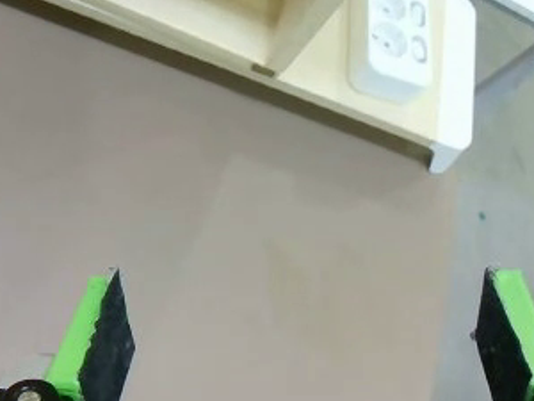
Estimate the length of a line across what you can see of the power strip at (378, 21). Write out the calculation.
Physical span ≈ 7.6 cm
Opposite edges: (351, 21), (428, 21)
Span in pixels = 428 - 351 = 77 px
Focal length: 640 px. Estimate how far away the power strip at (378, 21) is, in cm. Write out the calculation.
Depth = focal length × physical span / span in pixels = 640 × 7.6 / 77 = 63.2 cm
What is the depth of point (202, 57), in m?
0.553
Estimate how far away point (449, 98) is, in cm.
63.8
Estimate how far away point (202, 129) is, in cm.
57.6
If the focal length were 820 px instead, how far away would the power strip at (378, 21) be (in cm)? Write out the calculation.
Depth = focal length × physical span / span in pixels = 820 × 7.6 / 77 = 80.9 cm
